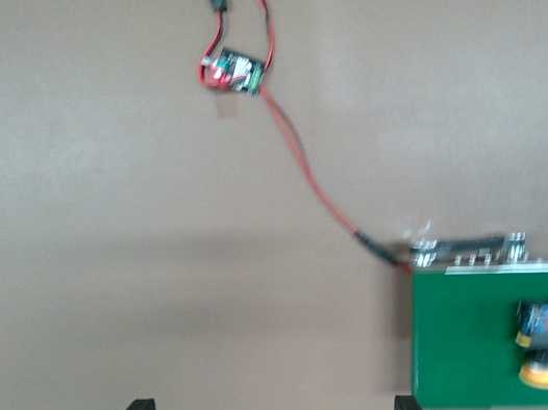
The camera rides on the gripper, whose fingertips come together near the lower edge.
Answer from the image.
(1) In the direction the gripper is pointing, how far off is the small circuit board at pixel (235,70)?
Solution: 28.1 cm forward.
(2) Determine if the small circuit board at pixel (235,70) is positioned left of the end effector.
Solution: yep
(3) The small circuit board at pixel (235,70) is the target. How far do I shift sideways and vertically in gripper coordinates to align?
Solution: 6.1 cm left / 23.3 cm up.
